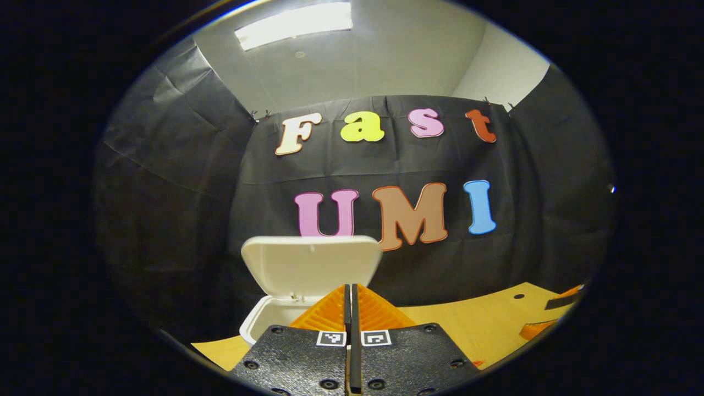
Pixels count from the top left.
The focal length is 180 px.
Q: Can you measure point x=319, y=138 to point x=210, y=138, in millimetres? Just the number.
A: 570
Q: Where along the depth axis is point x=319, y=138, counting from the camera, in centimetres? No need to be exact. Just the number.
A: 84
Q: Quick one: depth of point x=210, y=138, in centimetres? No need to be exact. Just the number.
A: 57
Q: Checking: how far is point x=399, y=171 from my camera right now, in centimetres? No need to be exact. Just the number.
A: 73
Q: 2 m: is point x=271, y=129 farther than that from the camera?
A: Nope.
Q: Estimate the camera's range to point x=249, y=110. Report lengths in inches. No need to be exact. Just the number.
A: 35
